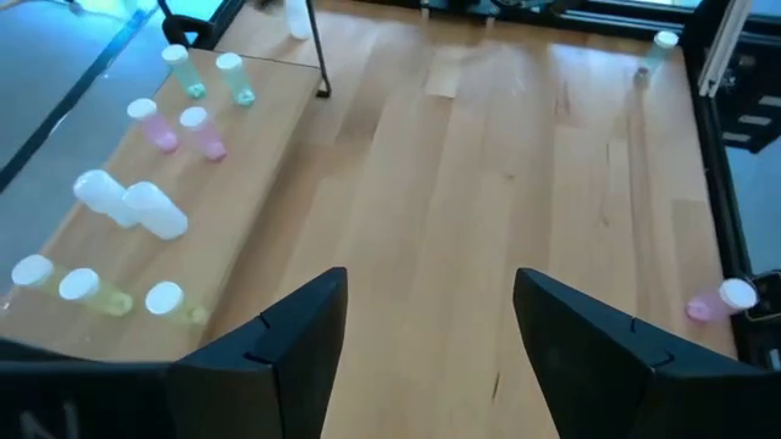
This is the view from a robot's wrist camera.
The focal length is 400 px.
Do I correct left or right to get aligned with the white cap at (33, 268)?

left

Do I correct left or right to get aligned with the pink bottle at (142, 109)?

left

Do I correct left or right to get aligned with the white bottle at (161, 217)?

left

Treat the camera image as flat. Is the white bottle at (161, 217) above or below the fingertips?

above

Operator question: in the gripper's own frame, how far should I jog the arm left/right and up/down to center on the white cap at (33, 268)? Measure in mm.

left: 311 mm, then down: 91 mm

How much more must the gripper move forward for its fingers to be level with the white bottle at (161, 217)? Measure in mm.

approximately 255 mm

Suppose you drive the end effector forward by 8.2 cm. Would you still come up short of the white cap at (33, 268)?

yes

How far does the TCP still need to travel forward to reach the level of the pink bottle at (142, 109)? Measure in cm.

approximately 33 cm

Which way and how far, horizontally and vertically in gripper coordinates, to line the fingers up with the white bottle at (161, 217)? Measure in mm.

left: 232 mm, then down: 67 mm

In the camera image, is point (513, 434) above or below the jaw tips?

below

